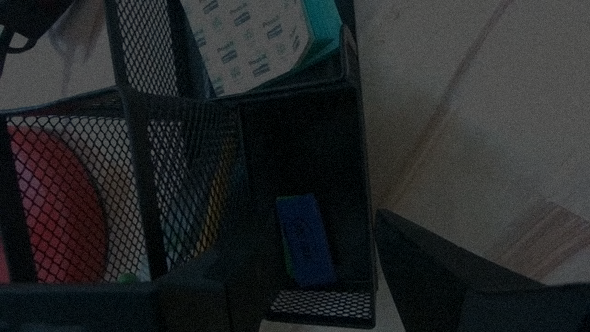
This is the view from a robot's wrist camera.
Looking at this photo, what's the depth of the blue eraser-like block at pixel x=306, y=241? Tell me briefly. The camera sees the blue eraser-like block at pixel x=306, y=241 at a depth of 156 mm.
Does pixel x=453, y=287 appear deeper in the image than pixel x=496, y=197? No.
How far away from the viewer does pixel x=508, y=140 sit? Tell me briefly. From where the picture was taken, pixel x=508, y=140 is about 137 mm away.
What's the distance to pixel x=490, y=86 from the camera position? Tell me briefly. Pixel x=490, y=86 is at a depth of 136 mm.
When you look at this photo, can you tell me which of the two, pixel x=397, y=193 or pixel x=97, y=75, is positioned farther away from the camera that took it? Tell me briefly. Of pixel x=397, y=193 and pixel x=97, y=75, the one sitting further away is pixel x=97, y=75.
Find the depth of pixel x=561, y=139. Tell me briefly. Pixel x=561, y=139 appears at a camera distance of 131 mm.
